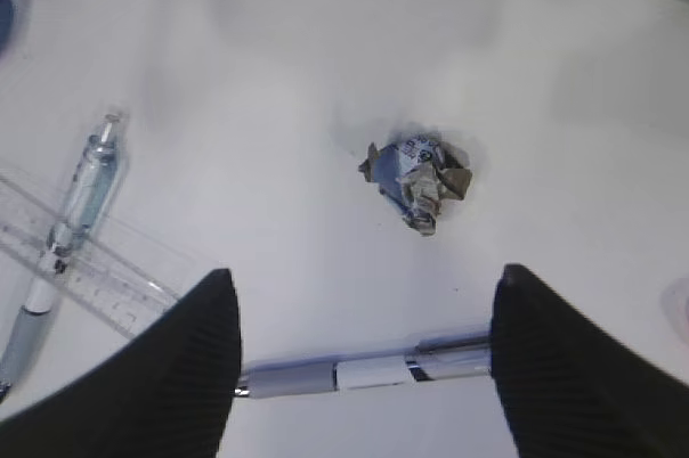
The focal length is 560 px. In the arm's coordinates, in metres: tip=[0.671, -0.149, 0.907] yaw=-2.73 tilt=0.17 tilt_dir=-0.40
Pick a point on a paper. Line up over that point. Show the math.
Paper: at (416, 179)
Where the gripper would land: (388, 151)
Error right in the picture ≈ 0.012 m
Error up in the picture ≈ -0.007 m
Picture right, in the arm's axes = (cos(yaw), sin(yaw)) = (cos(-2.73), sin(-2.73)) = (-0.916, -0.400)
Picture up, in the arm's axes = (-sin(yaw), cos(yaw)) = (0.400, -0.916)
Move = error right * picture right + error up * picture up = 0.012 * (-0.916, -0.400) + (-0.007) * (0.400, -0.916) = (-0.014, 0.002) m
Target = tip + move = (0.671, -0.149) + (-0.014, 0.002) = (0.657, -0.147) m
Length of the move = sqrt((-0.014)^2 + 0.002^2) = 0.014 m
Already lined up (within 0.02 m)? 0.014 < 0.02, so yes
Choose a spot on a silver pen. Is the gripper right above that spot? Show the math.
Silver pen: at (355, 375)
Where the gripper would land: (388, 151)
Error right in the picture ≈ -0.012 m
Error up in the picture ≈ -0.096 m
Picture right, in the arm's axes = (cos(yaw), sin(yaw)) = (cos(-2.73), sin(-2.73)) = (-0.916, -0.400)
Picture up, in the arm's axes = (-sin(yaw), cos(yaw)) = (0.400, -0.916)
Move = error right * picture right + error up * picture up = -0.012 * (-0.916, -0.400) + (-0.096) * (0.400, -0.916) = (-0.027, 0.093) m
Target = tip + move = (0.671, -0.149) + (-0.027, 0.093) = (0.644, -0.056) m
Length of the move = sqrt((-0.027)^2 + 0.093^2) = 0.097 m
Lined up (within 0.02 m)? 0.097 >= 0.02, so no
